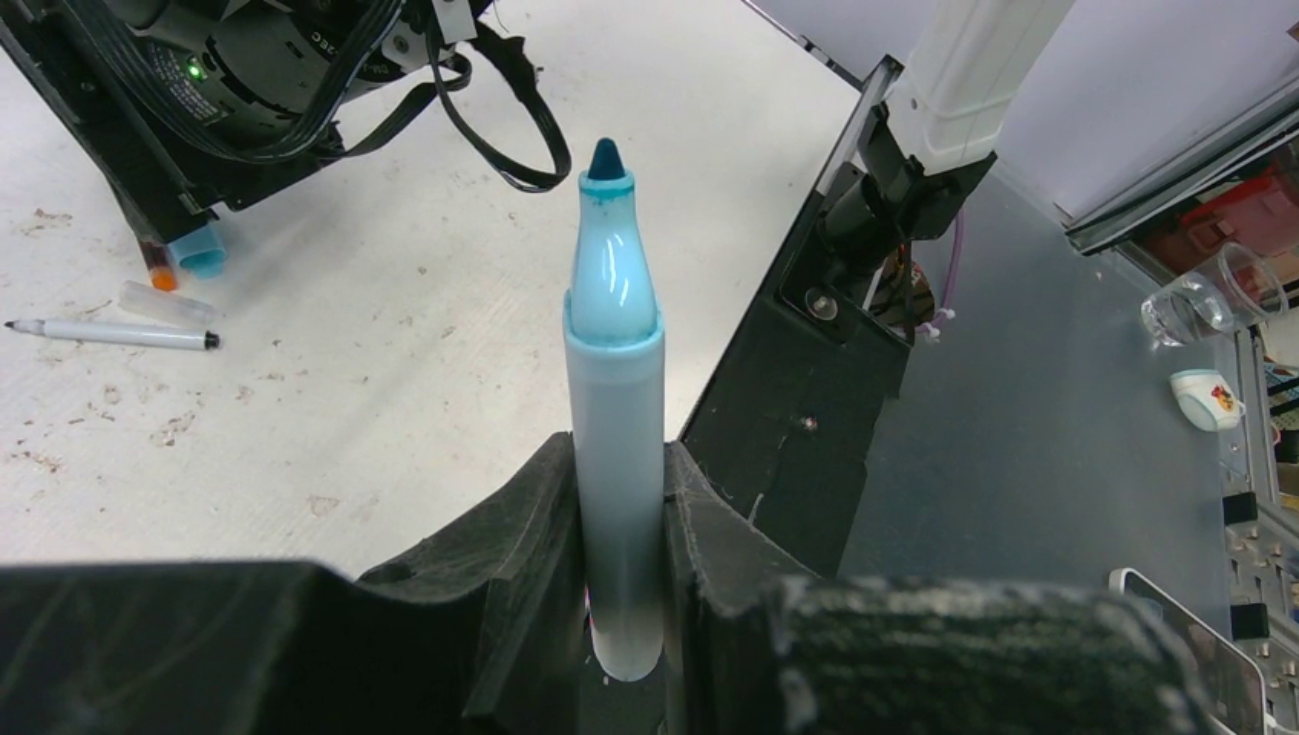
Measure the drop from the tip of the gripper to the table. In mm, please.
235 millimetres
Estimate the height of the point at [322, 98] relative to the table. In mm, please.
170 millimetres
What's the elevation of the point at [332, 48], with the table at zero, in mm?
189 millimetres
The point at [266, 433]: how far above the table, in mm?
0 millimetres
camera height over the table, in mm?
367 millimetres
